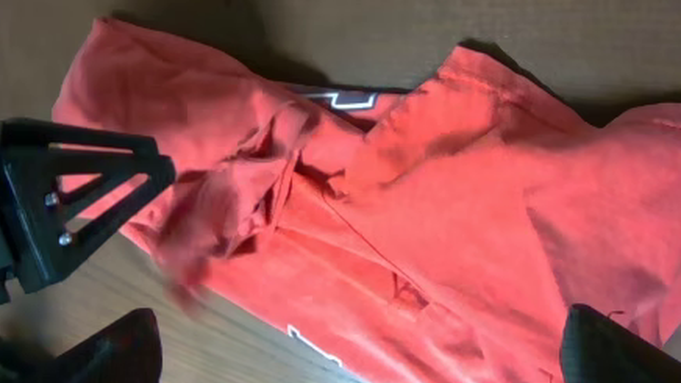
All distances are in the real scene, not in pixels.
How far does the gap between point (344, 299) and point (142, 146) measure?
162 mm

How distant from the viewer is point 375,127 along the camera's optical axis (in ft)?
0.96

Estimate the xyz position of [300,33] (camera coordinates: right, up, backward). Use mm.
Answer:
(-26, 103, -326)

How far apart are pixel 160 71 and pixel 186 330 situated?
0.696ft

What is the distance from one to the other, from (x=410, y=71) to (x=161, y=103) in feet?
0.58

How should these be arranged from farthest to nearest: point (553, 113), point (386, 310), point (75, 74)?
point (75, 74) → point (386, 310) → point (553, 113)

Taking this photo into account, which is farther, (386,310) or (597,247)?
(386,310)

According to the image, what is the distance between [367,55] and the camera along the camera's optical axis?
30.8 centimetres

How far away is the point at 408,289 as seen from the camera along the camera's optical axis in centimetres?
31.5

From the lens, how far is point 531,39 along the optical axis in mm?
264

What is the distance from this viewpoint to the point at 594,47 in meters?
0.25

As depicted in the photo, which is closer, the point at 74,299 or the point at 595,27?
the point at 595,27

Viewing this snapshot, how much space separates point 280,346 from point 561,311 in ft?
0.71

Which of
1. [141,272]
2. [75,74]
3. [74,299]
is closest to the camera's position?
[75,74]

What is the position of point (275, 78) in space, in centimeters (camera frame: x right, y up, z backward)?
(-4.4, 7.6, -34.1)

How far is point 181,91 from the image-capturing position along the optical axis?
1.142ft

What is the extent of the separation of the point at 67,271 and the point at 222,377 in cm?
20.8

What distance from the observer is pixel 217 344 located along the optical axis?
1.368ft

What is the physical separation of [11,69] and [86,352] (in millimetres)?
490

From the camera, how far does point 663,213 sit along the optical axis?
0.716 ft

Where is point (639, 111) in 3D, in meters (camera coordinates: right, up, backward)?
(0.142, 0.038, -0.233)

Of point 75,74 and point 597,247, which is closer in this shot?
point 597,247

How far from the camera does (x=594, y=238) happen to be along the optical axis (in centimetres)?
23.1
